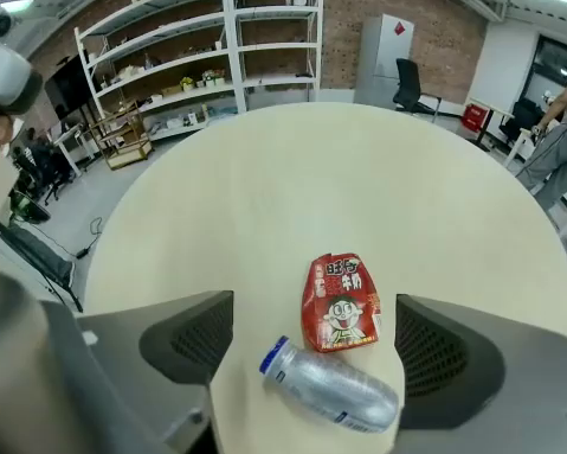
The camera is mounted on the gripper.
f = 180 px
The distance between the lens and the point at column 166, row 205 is 30.1 centimetres.
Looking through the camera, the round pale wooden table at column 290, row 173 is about 32.1 centimetres away.
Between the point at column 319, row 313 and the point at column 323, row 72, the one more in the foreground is the point at column 319, row 313.
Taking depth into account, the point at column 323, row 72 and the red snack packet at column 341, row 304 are 316.3 centimetres apart.
